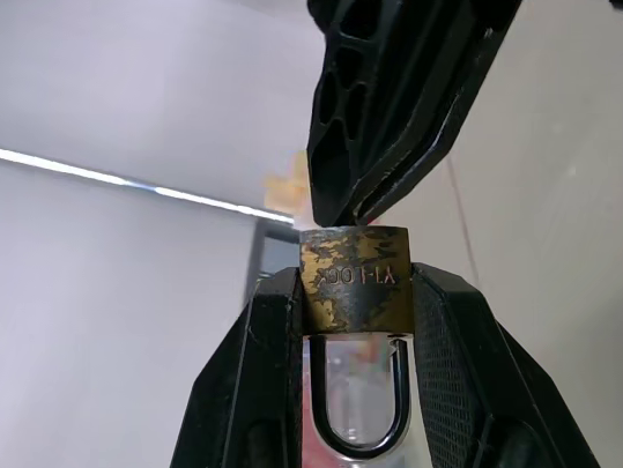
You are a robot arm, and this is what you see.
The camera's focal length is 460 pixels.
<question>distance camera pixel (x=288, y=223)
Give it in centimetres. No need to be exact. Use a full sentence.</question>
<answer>The depth of pixel (x=288, y=223) is 98 centimeters.</answer>
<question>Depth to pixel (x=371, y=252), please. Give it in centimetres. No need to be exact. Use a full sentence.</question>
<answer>In camera coordinates, pixel (x=371, y=252) has a depth of 9 centimeters.</answer>
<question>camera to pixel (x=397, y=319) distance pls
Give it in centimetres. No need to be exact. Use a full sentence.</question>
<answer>Pixel (x=397, y=319) is at a depth of 9 centimeters.</answer>
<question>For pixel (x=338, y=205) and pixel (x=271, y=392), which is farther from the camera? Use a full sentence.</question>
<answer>Checking pixel (x=338, y=205) against pixel (x=271, y=392), the farther from the camera turns out to be pixel (x=338, y=205).</answer>
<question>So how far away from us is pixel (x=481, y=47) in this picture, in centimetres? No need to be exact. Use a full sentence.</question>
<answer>The z-distance from the camera to pixel (x=481, y=47) is 7 centimeters.</answer>
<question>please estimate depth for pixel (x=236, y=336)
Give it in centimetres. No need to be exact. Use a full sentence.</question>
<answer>From the lens, pixel (x=236, y=336) is about 7 centimeters away.</answer>
